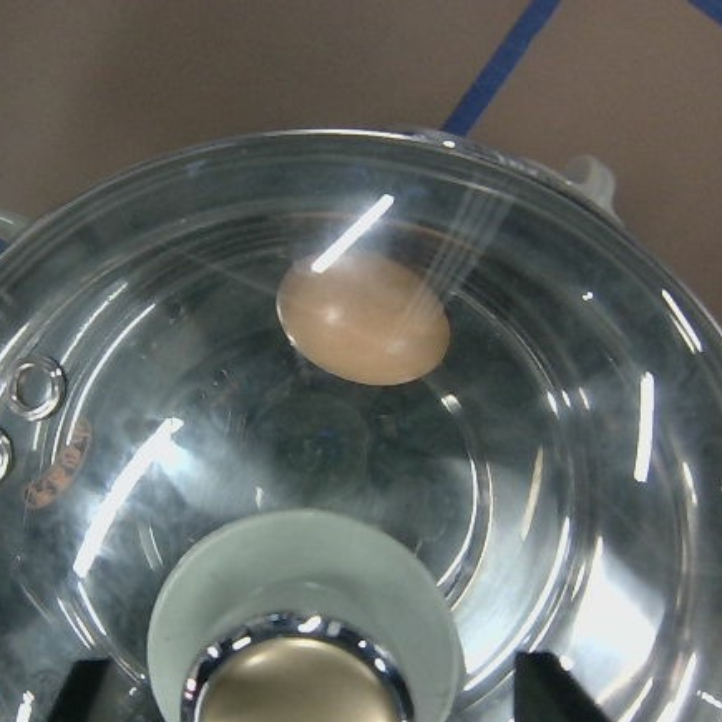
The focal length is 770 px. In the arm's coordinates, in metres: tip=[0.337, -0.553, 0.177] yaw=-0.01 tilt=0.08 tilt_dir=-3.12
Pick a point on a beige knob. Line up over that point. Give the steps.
Beige knob: pixel (299, 721)
Where the gripper would land: (311, 681)
Offset right in the image: about -0.001 m
Offset up in the image: about 0.003 m
Image right, in the arm's axes = (cos(yaw), sin(yaw)) = (cos(-0.01), sin(-0.01)) = (1.000, -0.010)
Image up, in the arm's axes = (-sin(yaw), cos(yaw)) = (0.010, 1.000)
Move = offset right * image right + offset up * image up = -0.001 * (1.000, -0.010) + 0.003 * (0.010, 1.000) = (-0.001, 0.003) m
New position = tip + move = (0.337, -0.553) + (-0.001, 0.003) = (0.336, -0.550) m
Length of the move = sqrt((-0.001)^2 + 0.003^2) = 0.003 m
Already lined up (within 0.02 m)? 0.003 < 0.02, so yes
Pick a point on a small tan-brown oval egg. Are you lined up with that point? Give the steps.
Small tan-brown oval egg: pixel (361, 316)
Where the gripper would land: (311, 681)
Offset right in the image: about 0.014 m
Offset up in the image: about 0.076 m
Image right, in the arm's axes = (cos(yaw), sin(yaw)) = (cos(-0.01), sin(-0.01)) = (1.000, -0.010)
Image up, in the arm's axes = (-sin(yaw), cos(yaw)) = (0.010, 1.000)
Move = offset right * image right + offset up * image up = 0.014 * (1.000, -0.010) + 0.076 * (0.010, 1.000) = (0.015, 0.076) m
New position = tip + move = (0.337, -0.553) + (0.015, 0.076) = (0.352, -0.477) m
Length of the move = sqrt(0.015^2 + 0.076^2) = 0.077 m
Lined up (within 0.02 m)? 0.077 >= 0.02, so no
